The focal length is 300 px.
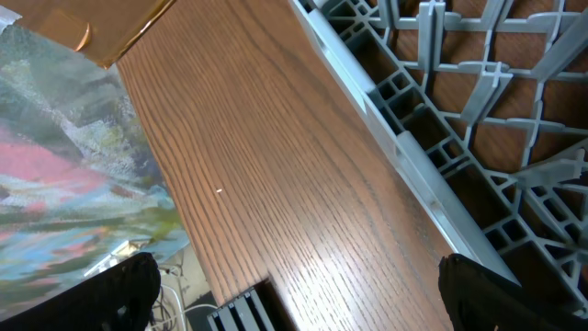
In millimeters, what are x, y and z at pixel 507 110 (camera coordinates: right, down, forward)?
(155, -41, 218)

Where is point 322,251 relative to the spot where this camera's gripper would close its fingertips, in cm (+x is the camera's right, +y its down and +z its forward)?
(2.4, 4.1, 16.8)

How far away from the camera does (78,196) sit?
651 millimetres

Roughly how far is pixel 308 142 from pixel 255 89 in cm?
8.5

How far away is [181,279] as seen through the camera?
133.8 cm

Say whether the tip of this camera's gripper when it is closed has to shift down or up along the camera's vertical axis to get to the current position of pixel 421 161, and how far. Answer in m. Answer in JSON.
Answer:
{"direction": "up", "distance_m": 0.036}

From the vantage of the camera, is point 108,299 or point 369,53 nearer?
point 108,299

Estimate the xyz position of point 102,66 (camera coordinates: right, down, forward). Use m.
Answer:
(-0.275, -0.141, 0.418)

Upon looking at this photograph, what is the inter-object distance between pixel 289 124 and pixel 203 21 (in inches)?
7.14

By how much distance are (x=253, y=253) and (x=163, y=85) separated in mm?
234

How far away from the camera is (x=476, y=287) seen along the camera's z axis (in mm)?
75

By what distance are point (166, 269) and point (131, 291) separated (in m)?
1.47

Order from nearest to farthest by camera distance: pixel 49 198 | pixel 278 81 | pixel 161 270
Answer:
pixel 278 81
pixel 49 198
pixel 161 270

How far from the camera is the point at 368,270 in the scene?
0.25 metres

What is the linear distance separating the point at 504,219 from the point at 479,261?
0.09 metres

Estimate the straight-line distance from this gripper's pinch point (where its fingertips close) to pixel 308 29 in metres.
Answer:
0.17

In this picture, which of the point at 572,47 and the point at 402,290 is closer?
the point at 572,47

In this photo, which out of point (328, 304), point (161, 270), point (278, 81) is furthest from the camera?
point (161, 270)

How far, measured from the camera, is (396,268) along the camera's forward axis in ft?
0.78

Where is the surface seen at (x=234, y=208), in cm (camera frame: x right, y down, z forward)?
(-6.3, 4.3, 30.3)

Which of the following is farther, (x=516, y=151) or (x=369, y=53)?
(x=369, y=53)

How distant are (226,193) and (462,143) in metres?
0.22

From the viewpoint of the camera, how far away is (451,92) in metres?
0.23

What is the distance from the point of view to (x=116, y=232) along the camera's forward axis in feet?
2.91

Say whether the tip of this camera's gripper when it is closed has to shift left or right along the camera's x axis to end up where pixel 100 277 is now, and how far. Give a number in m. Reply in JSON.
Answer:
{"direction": "left", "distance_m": 0.049}

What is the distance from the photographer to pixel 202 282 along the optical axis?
129.7cm

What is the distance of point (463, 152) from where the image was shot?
8.49 inches
